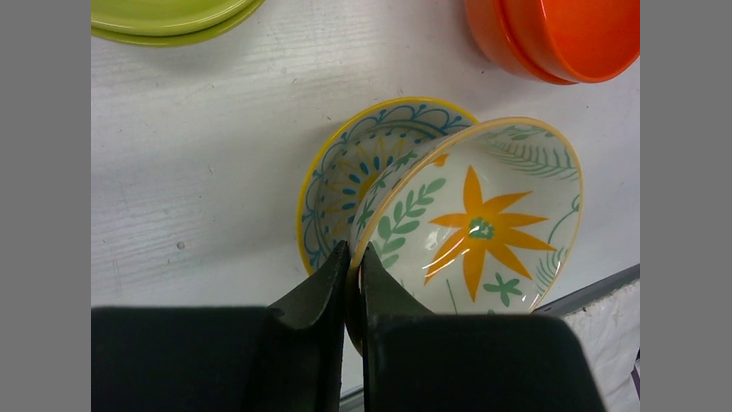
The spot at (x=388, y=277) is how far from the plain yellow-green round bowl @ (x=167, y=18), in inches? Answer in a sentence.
The distance of the plain yellow-green round bowl @ (x=167, y=18) from the spot at (x=388, y=277) is about 4.4 inches.
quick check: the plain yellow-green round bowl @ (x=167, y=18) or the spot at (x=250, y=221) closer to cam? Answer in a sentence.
Looking at the plain yellow-green round bowl @ (x=167, y=18) and the spot at (x=250, y=221), the camera sits closer to the plain yellow-green round bowl @ (x=167, y=18).
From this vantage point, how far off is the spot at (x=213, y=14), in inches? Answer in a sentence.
The depth of the spot at (x=213, y=14) is 4.5 inches.
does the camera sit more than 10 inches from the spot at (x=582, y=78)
nope
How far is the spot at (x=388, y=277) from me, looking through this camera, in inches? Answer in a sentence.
The distance between the camera and the spot at (x=388, y=277) comes out to 4.0 inches.
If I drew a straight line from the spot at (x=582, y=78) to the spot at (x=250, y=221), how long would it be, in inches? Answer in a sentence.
The distance separating the spot at (x=582, y=78) and the spot at (x=250, y=221) is roughly 7.5 inches.
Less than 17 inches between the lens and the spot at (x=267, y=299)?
yep
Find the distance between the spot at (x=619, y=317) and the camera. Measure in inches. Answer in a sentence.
From the viewpoint of this photo, the spot at (x=619, y=317) is 14.0 inches away.
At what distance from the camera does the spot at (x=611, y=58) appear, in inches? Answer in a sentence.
The spot at (x=611, y=58) is at a depth of 7.2 inches.
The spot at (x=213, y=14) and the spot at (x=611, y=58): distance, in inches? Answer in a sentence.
In the real scene, the spot at (x=213, y=14) and the spot at (x=611, y=58) are separated by 7.9 inches, point to point.
